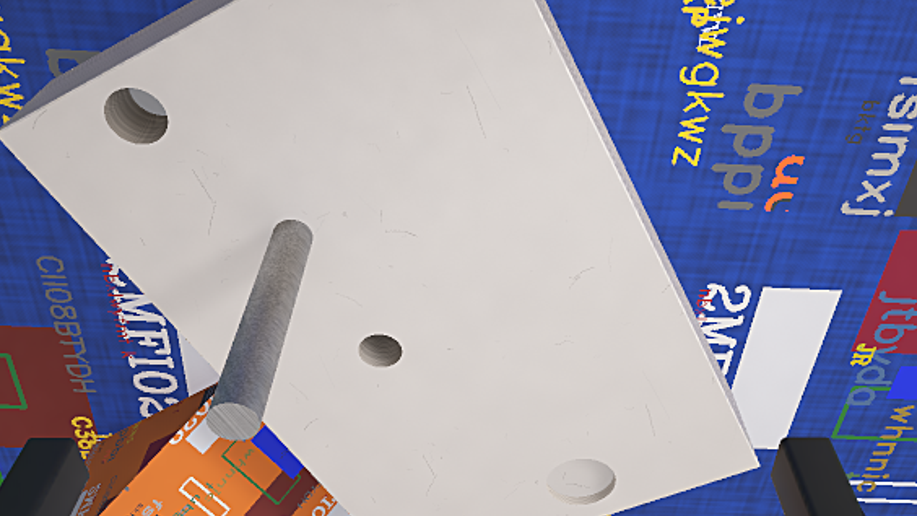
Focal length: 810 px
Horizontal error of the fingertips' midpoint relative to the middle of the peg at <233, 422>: 5cm
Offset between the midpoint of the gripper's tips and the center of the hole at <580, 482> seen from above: 14cm
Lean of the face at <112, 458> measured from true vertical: 0 deg
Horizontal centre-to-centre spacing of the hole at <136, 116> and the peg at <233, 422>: 5cm
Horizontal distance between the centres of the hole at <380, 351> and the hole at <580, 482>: 9cm
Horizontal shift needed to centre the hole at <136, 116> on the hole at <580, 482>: 19cm
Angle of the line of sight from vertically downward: 36 deg
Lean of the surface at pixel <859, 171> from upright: 90 deg
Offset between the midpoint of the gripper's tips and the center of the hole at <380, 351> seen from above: 8cm
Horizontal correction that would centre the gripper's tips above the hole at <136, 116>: 8cm
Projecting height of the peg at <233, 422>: 7cm
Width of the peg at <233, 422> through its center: 1cm
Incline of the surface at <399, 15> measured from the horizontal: 0 deg
